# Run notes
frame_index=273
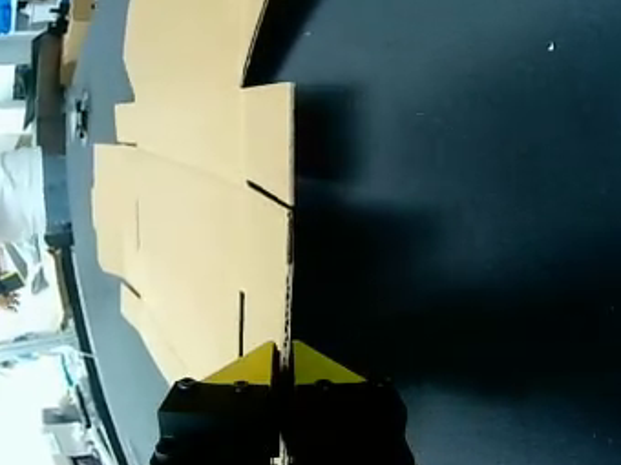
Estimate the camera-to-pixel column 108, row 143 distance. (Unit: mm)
About 376 mm from the camera.
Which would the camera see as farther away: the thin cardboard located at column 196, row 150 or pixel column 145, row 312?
Pixel column 145, row 312, I'd say.
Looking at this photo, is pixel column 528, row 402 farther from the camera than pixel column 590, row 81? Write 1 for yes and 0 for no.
1
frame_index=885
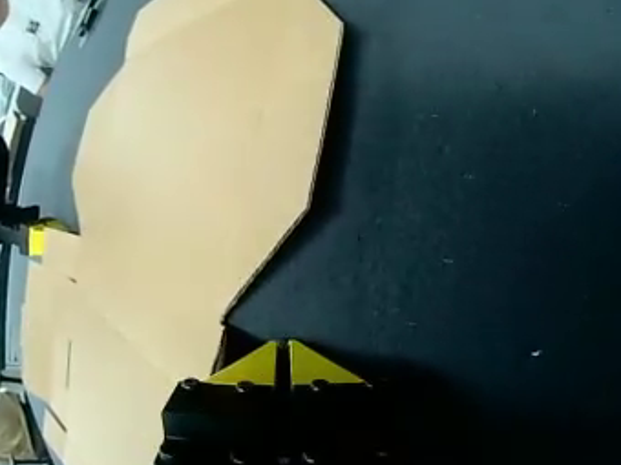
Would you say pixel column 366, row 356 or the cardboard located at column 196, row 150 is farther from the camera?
Probably the cardboard located at column 196, row 150.
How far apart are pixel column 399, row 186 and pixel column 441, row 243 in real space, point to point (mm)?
Approximately 18 mm.
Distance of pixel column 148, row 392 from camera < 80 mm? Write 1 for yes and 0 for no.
0
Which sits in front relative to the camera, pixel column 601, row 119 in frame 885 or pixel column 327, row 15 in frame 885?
The nearer one is pixel column 601, row 119 in frame 885.
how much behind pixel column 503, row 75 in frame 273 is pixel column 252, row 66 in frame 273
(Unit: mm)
73 mm more distance.
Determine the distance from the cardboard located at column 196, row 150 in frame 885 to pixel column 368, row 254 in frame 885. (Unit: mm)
It comes to 94 mm.
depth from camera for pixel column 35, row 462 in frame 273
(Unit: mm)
The depth is 2085 mm.
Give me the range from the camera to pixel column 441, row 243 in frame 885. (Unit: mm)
Estimated at 86 mm.
